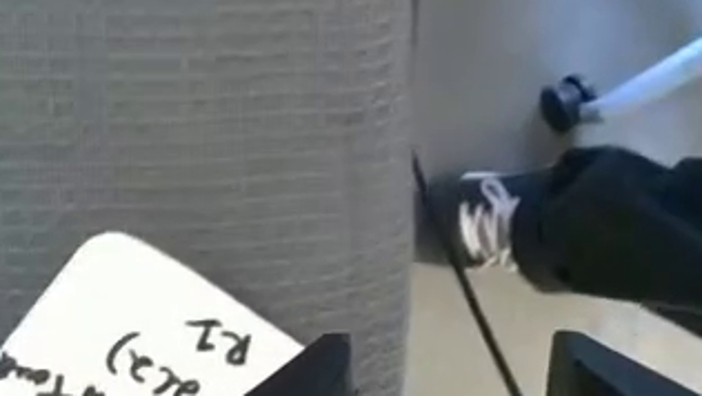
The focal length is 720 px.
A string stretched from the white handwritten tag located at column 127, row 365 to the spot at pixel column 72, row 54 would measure 53 mm.
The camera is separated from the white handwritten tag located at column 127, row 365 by 124 mm.
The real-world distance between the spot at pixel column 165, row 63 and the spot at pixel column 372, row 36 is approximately 37 mm.
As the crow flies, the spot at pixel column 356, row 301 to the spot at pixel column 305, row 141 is 31 mm.
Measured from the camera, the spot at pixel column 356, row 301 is 135 mm away.
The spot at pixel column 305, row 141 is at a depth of 130 mm.
